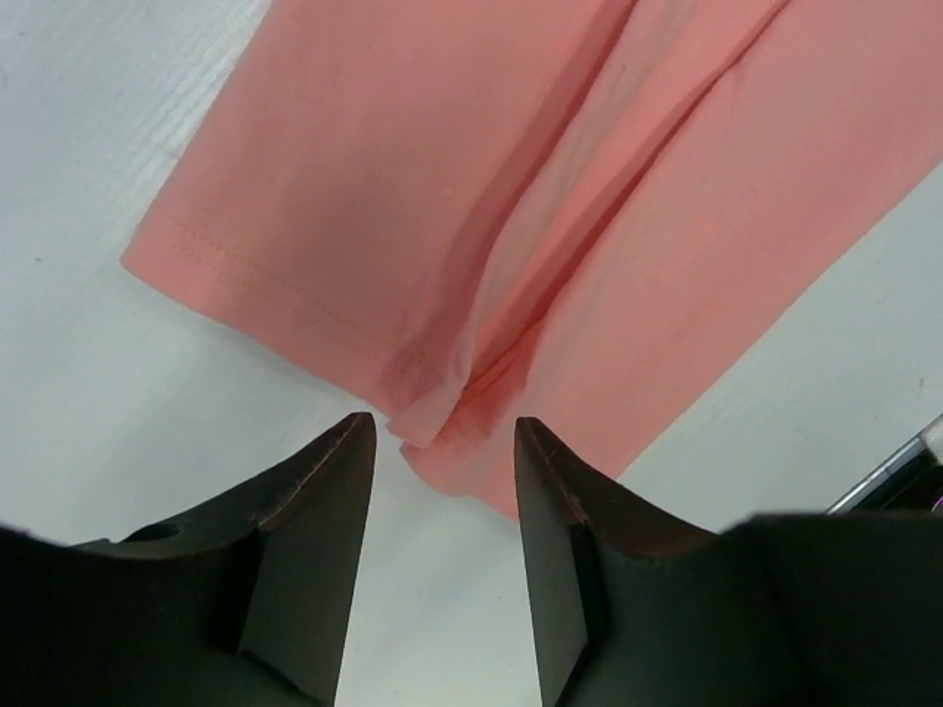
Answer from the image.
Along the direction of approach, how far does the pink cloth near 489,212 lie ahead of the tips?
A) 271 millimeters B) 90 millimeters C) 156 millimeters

B

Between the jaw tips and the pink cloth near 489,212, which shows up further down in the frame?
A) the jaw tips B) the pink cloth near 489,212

A

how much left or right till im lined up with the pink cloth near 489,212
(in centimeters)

Right 1.4 centimeters.

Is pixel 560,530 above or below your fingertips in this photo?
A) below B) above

A

